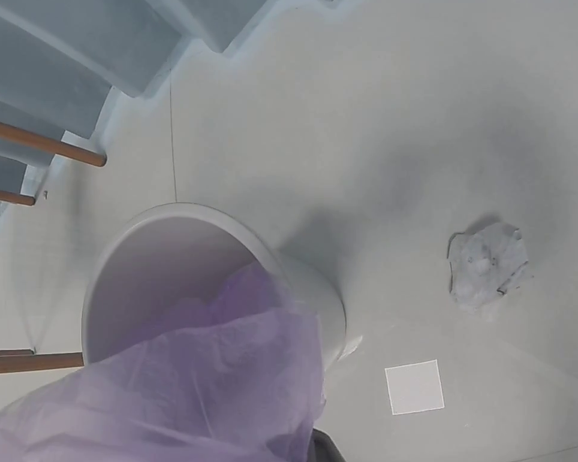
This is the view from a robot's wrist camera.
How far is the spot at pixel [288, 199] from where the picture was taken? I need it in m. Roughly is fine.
0.47 m.
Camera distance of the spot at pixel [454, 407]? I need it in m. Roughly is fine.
0.33 m.
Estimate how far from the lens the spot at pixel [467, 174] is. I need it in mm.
378 mm.
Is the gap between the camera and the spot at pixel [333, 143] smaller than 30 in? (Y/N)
Y.
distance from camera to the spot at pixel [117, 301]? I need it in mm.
278 mm.
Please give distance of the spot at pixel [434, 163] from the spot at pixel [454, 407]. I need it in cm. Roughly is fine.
33 cm.
